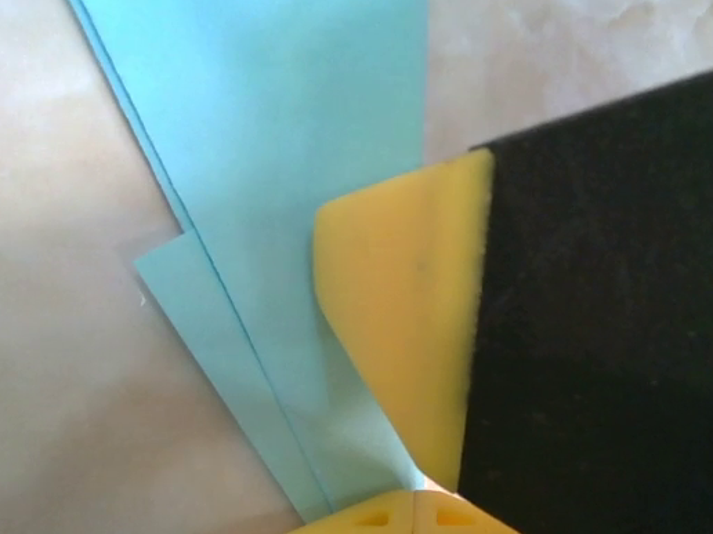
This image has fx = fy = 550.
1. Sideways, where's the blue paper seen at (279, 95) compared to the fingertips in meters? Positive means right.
-0.020
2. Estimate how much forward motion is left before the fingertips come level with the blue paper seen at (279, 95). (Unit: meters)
0.020
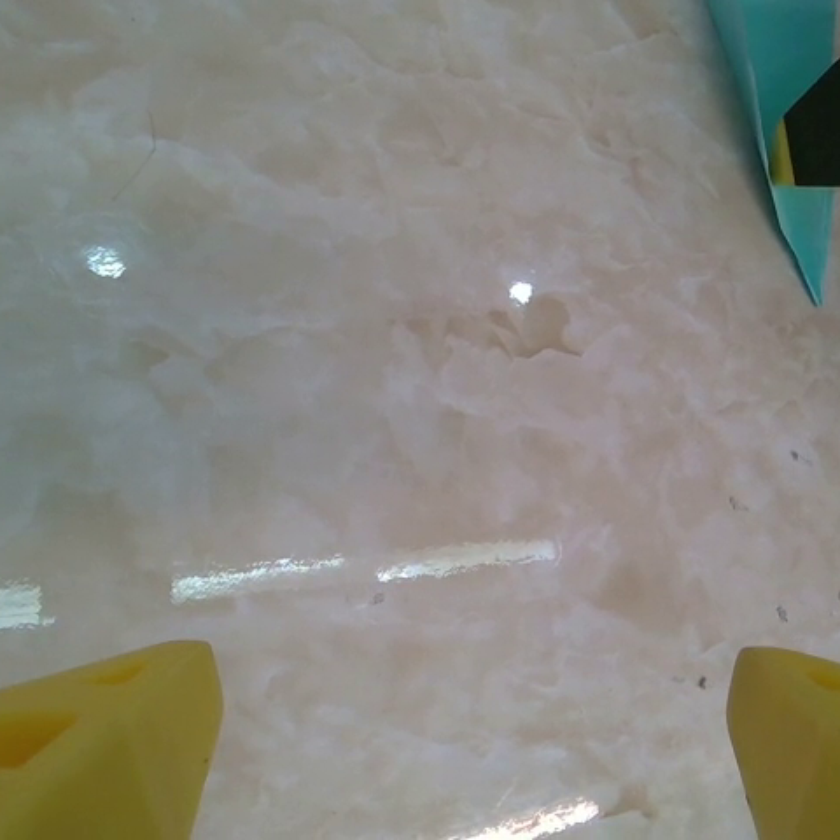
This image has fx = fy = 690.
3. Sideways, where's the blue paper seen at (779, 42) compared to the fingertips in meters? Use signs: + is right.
0.146
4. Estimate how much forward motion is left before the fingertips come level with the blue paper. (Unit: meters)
0.307
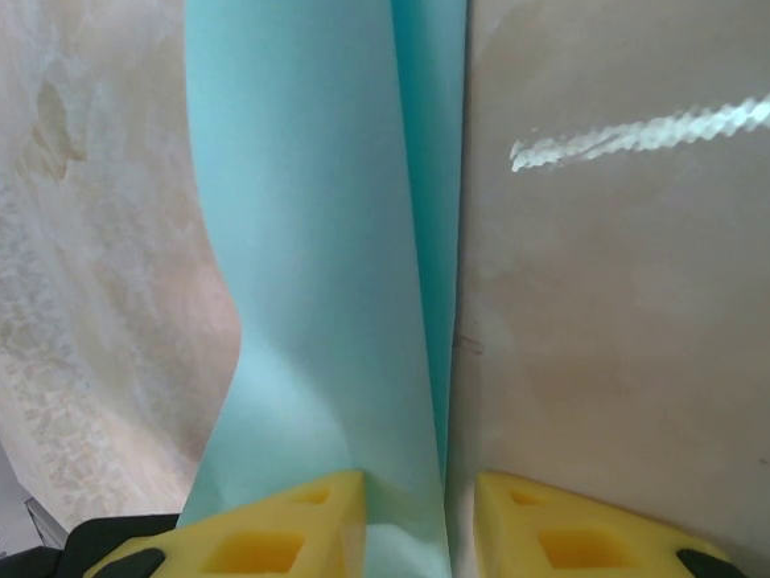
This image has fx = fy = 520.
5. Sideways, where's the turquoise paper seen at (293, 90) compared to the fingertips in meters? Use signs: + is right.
-0.020
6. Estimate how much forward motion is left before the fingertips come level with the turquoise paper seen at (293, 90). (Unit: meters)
0.018
